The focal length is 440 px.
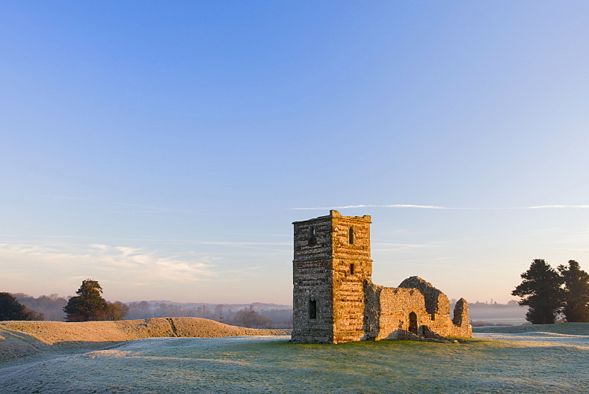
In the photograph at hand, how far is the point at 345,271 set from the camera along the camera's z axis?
30547 millimetres

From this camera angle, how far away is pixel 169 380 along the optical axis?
58.6ft

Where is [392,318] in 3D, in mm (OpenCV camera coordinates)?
(6986, 8701, 31001)

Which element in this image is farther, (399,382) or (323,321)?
(323,321)

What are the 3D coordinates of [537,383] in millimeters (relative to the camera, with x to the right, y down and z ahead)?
(9278, 7146, 16662)

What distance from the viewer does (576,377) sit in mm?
17557

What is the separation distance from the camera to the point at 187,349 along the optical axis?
2851 cm

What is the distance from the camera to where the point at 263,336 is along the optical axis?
1938 inches

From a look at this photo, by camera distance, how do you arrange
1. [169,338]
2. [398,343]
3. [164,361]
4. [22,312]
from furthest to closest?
1. [22,312]
2. [169,338]
3. [398,343]
4. [164,361]

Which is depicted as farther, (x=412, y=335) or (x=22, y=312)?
(x=22, y=312)

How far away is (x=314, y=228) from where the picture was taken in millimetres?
31253

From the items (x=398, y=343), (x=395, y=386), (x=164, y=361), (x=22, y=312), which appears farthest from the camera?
(x=22, y=312)

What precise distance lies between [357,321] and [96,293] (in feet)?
162

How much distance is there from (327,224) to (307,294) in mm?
5072

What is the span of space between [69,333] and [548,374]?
41.3 meters

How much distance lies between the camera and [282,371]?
1943cm

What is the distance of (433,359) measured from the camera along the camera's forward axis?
74.1ft

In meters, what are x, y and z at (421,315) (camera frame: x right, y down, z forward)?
(9.55, 8.90, 32.66)

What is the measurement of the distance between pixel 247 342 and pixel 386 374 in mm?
17282

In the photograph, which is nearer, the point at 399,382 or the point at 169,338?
the point at 399,382

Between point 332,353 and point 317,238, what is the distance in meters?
8.49

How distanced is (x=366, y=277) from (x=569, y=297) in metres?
41.3

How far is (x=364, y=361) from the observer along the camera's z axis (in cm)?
2209
